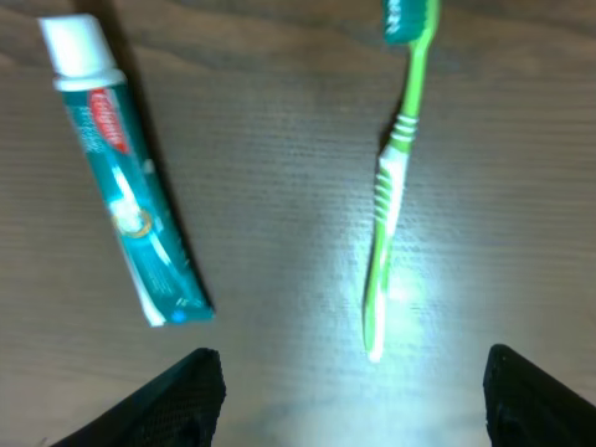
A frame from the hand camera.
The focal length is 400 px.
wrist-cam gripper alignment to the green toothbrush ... right: 1.0 inches, up: 2.8 inches
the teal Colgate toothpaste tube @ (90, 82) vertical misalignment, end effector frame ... up: 2.2 inches
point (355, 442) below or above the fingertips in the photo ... below
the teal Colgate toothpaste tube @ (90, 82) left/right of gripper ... left
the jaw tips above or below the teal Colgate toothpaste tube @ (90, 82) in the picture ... below
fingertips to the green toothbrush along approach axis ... 3.5 inches
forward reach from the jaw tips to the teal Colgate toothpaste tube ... 3.0 inches
